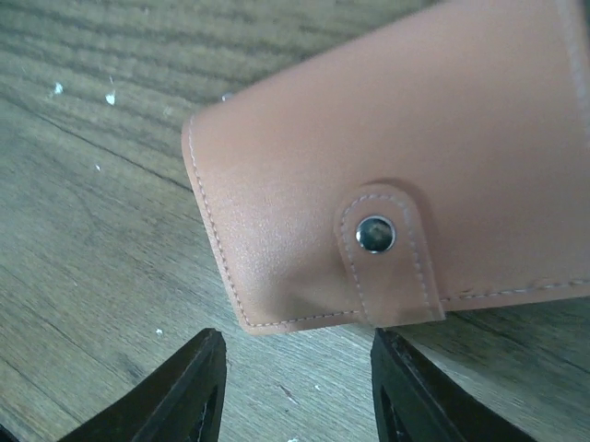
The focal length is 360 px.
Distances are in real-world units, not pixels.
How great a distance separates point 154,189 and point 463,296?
119 millimetres

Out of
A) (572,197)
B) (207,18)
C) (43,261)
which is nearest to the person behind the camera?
(572,197)

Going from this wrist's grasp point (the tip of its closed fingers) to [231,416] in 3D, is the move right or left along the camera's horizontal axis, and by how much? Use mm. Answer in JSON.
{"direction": "left", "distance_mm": 26}

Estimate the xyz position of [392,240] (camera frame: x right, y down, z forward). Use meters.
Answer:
(0.025, 0.005, 0.092)

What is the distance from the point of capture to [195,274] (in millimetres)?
144

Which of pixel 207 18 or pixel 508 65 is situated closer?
pixel 508 65

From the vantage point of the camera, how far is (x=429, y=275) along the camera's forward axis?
0.300ft

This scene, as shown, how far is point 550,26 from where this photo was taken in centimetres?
7.8

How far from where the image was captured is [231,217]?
0.110 metres

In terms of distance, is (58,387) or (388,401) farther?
(58,387)

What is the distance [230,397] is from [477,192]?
0.390ft

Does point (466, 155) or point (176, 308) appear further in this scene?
point (176, 308)

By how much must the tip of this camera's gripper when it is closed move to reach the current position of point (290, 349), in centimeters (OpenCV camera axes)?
(-0.2, 1.3, 3.6)

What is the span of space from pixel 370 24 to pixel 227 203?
7.0 centimetres

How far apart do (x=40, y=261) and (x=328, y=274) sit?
0.522 ft

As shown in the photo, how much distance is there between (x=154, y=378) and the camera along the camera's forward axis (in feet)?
0.220

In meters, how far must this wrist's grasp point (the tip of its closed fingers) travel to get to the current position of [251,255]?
0.031

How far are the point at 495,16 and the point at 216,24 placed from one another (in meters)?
0.091

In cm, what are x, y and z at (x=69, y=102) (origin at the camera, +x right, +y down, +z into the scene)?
(-10.1, -5.4, 16.1)

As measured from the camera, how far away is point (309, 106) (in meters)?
0.098

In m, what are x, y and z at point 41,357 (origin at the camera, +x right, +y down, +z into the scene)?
(-0.133, 0.072, 0.188)

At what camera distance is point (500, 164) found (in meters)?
0.084

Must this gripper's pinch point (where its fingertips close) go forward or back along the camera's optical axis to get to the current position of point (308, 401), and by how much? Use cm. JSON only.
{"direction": "forward", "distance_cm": 3.5}

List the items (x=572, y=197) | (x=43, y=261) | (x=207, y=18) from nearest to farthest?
(x=572, y=197) < (x=207, y=18) < (x=43, y=261)

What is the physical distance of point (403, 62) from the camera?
8.9 centimetres

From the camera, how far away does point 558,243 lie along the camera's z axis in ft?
0.272

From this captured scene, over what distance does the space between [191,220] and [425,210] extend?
9.0 cm
